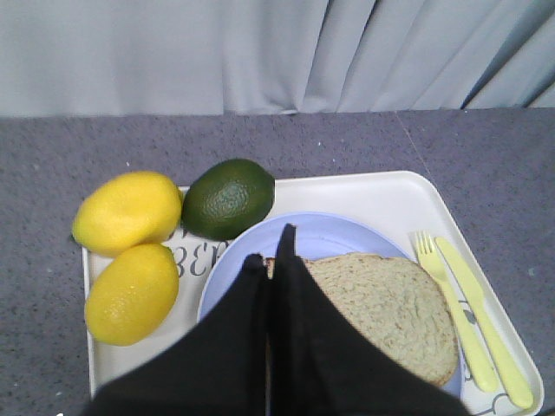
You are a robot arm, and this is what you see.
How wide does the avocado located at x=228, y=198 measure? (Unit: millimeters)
about 60 mm

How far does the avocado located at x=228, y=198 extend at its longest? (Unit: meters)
about 0.088 m

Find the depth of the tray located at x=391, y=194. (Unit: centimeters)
about 48.8 cm

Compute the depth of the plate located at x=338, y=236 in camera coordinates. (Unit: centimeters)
about 42.7 cm

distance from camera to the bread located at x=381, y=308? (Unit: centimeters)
about 32.7 cm

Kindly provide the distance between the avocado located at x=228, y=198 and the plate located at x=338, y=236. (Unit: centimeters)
about 13.3 cm

